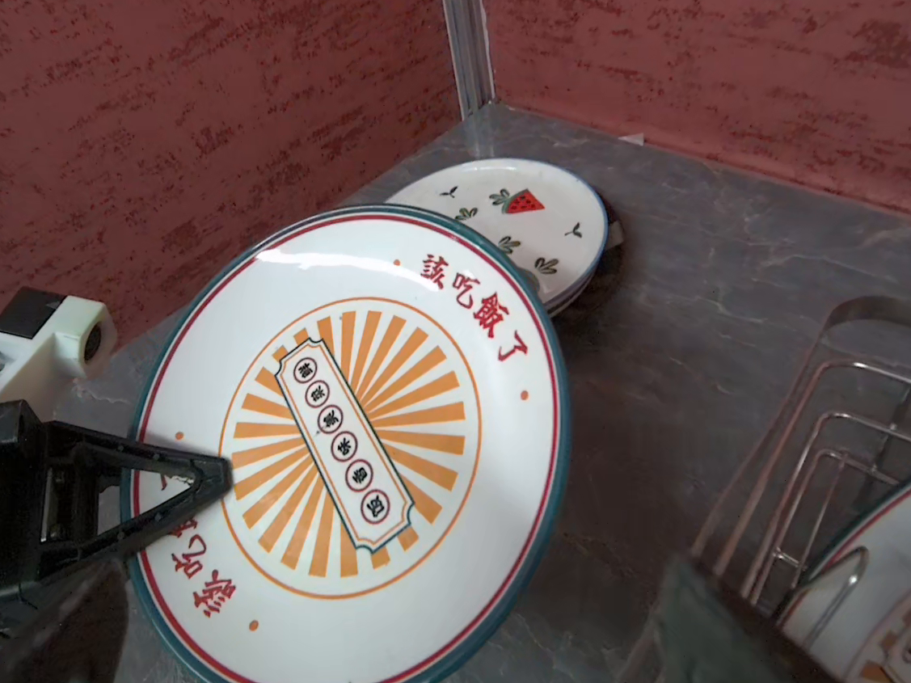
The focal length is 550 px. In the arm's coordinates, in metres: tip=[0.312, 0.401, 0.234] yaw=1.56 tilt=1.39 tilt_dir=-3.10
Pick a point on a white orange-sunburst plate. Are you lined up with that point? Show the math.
White orange-sunburst plate: pixel (316, 621)
Where the gripper would land if lowered vertically: below the picture
Offset right in the picture ~ -0.056 m
Offset up in the picture ~ 0.047 m
Picture right, in the arm's axes = (cos(yaw), sin(yaw)) = (cos(1.56), sin(1.56)) = (0.011, 1.000)
Picture up, in the arm's axes = (-sin(yaw), cos(yaw)) = (-1.000, 0.011)
Move = offset right * picture right + offset up * picture up = -0.056 * (0.011, 1.000) + 0.047 * (-1.000, 0.011) = (-0.048, -0.055) m
Goal = tip + move = (0.312, 0.401) + (-0.048, -0.055) = (0.264, 0.346) m
Length of the move = sqrt((-0.048)**2 + (-0.055)**2) = 0.073 m
Lined up (within 0.02 m)? 0.073 >= 0.02, so no
